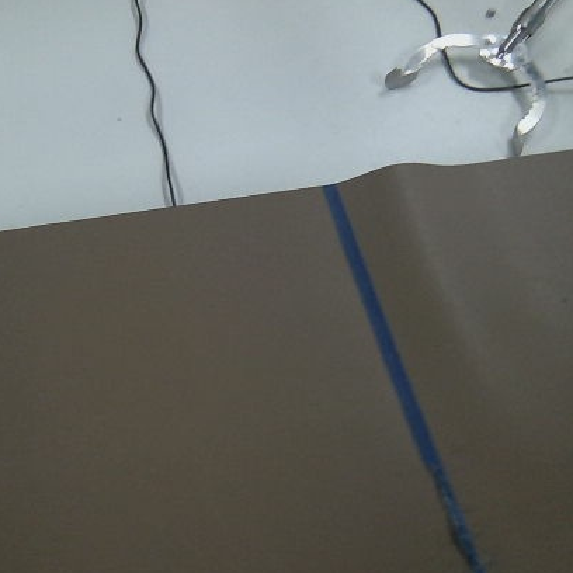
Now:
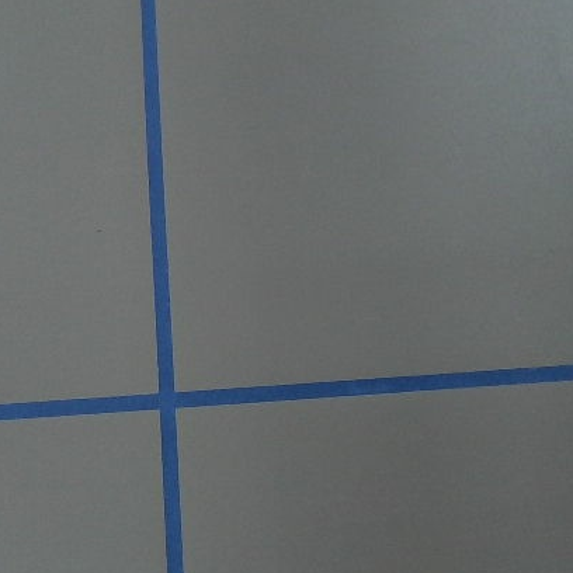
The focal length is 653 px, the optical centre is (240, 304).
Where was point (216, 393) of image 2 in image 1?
out of view
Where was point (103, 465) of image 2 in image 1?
out of view
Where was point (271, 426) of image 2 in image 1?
out of view
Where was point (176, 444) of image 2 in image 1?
out of view
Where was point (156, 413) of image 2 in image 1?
out of view
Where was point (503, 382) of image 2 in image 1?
out of view
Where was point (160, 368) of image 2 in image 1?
out of view
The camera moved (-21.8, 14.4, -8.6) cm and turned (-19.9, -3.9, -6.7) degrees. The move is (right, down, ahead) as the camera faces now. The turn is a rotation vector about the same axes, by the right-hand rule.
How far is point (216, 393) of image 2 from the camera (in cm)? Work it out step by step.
Same point in image 1: out of view, so can't triangulate
Depth ≈ 41.3 cm
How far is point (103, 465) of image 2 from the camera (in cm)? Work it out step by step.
Same point in image 1: out of view, so can't triangulate
Depth ≈ 40.7 cm
